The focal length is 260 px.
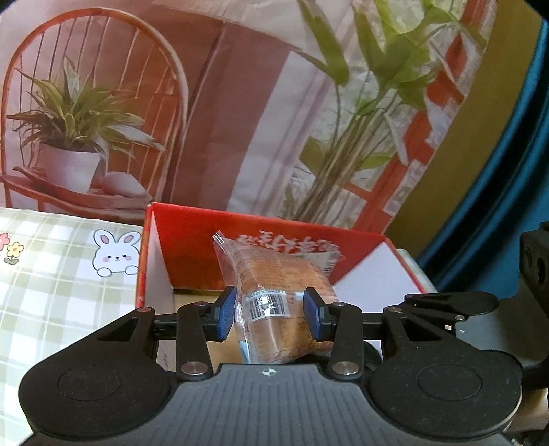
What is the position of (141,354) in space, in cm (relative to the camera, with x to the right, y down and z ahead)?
(-3.6, 3.5, 6.0)

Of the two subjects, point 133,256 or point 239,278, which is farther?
point 133,256

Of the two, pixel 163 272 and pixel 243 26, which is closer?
pixel 163 272

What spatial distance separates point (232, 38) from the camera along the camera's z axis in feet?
0.98

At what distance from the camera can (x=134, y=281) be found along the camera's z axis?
11.22 inches

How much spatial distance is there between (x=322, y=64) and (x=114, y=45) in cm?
33.4

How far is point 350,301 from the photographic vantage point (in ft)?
1.12

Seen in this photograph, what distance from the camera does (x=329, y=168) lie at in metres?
0.48

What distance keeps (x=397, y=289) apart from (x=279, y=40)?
395 mm

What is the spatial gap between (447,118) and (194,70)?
519 mm

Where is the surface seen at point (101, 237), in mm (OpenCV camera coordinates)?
(-241, 8, 314)

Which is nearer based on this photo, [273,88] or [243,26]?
[243,26]

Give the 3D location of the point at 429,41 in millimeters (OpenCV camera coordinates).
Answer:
(306, -362, 312)

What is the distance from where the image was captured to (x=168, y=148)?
401 millimetres

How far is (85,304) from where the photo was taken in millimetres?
231

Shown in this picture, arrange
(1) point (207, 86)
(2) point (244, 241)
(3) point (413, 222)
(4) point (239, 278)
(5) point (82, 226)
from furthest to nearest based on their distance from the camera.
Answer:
(3) point (413, 222)
(1) point (207, 86)
(5) point (82, 226)
(2) point (244, 241)
(4) point (239, 278)

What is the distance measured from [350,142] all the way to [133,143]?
0.39 metres

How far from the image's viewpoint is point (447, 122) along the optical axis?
17.07 inches

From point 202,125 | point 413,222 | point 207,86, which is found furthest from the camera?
point 413,222

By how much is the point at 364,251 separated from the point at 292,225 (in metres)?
0.13

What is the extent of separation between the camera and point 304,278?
0.578ft

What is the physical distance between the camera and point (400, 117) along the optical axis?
42.0cm

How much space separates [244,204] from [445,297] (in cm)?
40.2
